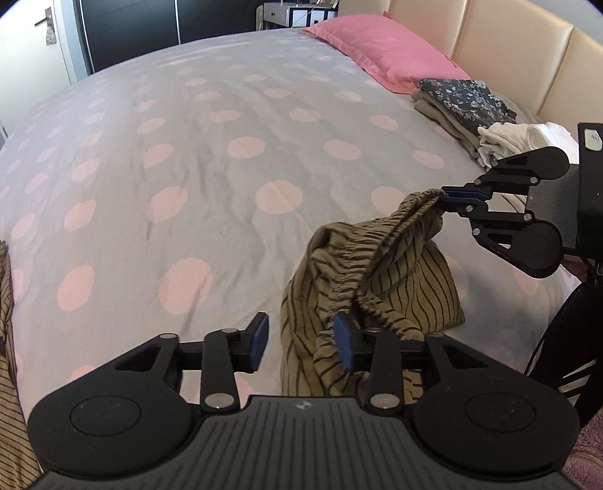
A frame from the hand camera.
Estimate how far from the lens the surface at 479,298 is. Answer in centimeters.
33.4
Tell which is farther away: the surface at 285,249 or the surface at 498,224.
surface at 285,249
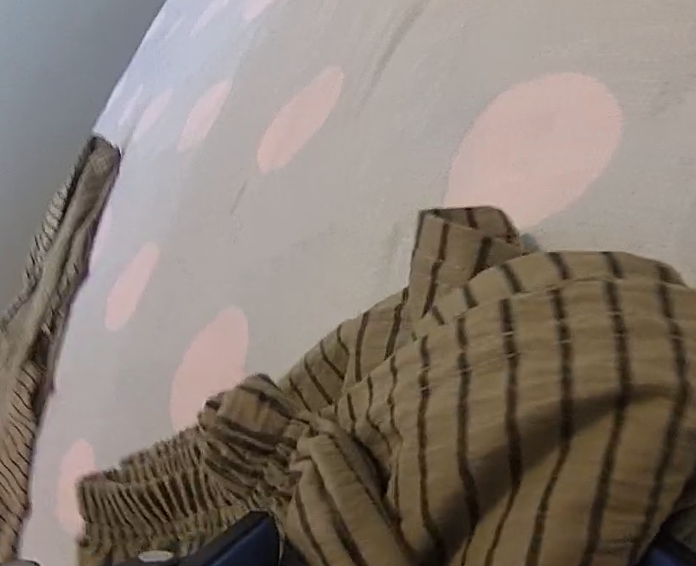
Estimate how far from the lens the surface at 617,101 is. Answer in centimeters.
19.5
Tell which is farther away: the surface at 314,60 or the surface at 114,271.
surface at 114,271
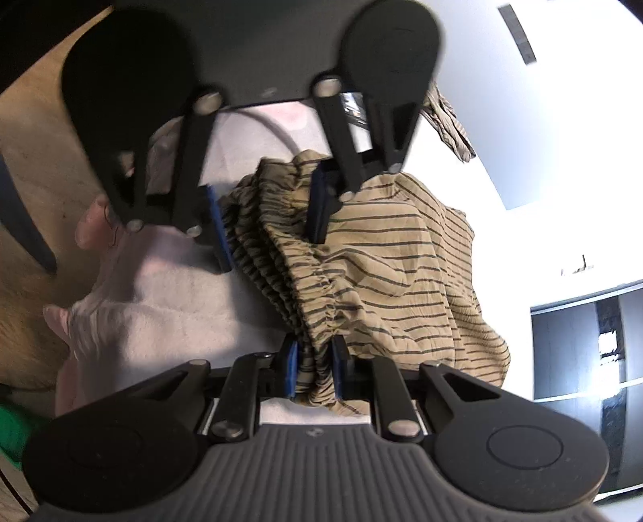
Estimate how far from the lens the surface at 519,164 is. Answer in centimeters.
193.9
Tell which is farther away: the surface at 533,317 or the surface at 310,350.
surface at 533,317
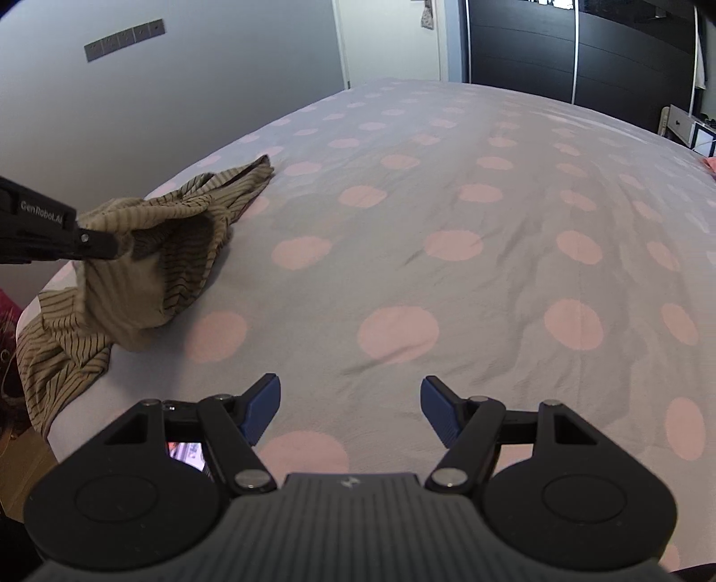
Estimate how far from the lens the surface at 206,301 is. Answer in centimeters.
36.7
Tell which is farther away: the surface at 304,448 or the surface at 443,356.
surface at 443,356
